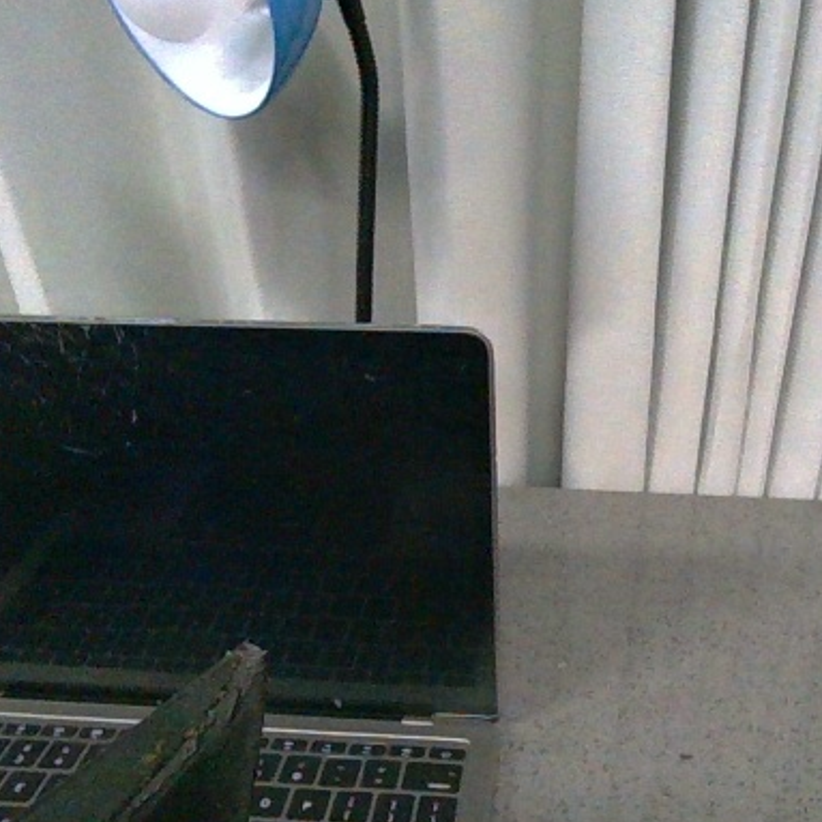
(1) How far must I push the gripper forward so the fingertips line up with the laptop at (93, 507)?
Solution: 23.1 centimeters
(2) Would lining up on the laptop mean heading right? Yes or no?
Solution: no
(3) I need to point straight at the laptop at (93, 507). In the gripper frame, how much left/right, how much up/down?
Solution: 19.7 centimeters to the left, 12.2 centimeters down
